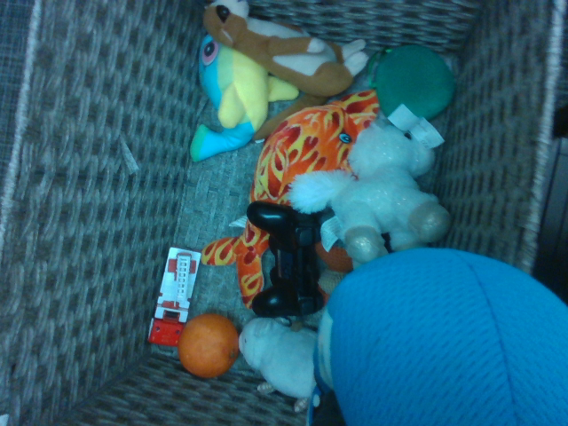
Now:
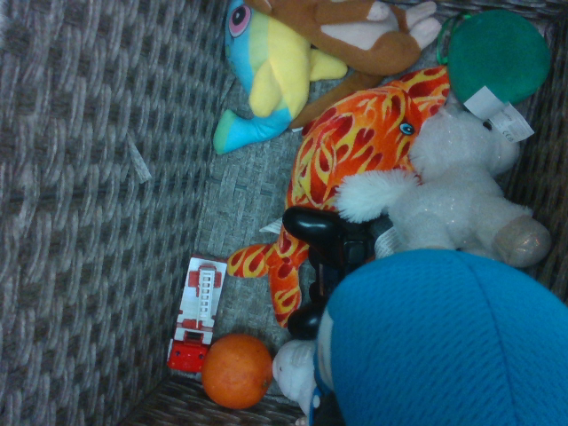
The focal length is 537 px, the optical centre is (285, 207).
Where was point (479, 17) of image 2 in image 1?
[396, 51]
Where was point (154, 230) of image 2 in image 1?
[140, 218]
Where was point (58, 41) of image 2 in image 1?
[71, 60]
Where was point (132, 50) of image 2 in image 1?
[124, 70]
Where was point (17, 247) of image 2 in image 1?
[38, 208]
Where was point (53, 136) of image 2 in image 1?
[66, 129]
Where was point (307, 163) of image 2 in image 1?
[265, 165]
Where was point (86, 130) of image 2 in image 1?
[89, 128]
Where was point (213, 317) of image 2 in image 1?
[188, 299]
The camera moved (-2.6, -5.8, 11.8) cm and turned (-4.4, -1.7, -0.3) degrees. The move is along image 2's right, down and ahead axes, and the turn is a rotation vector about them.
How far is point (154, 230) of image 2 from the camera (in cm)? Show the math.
Same point in image 1: (140, 218)
Lens distortion: small
Corrected for the turn = (140, 218) rotated by (4.4, 1.7, 0.3) degrees = (157, 176)
Parallax in y = 176 - 230 = -54 px
Pixels from centre = 176 - 207 = -31 px
Depth = (focal length × move down - pixels from centre × move ahead) / parallax = (537 × (-5.8) - (-31) × 11.8) / (-54) = (-3114.6 - (-365.8)) / (-54) = -2748.8 / (-54) = 50.9 cm
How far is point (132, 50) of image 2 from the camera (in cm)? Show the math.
Same point in image 1: (124, 70)
Lens distortion: small
Corrected for the turn = (124, 70) rotated by (4.4, 1.7, 0.3) degrees = (139, 26)
Parallax in y = 26 - 50 = -24 px
Pixels from centre = 26 - 207 = -181 px
Depth = (focal length × move down - pixels from centre × move ahead) / parallax = (537 × (-5.8) - (-181) × 11.8) / (-24) = (-3114.6 - (-2135.8)) / (-24) = -978.8 / (-24) = 40.8 cm
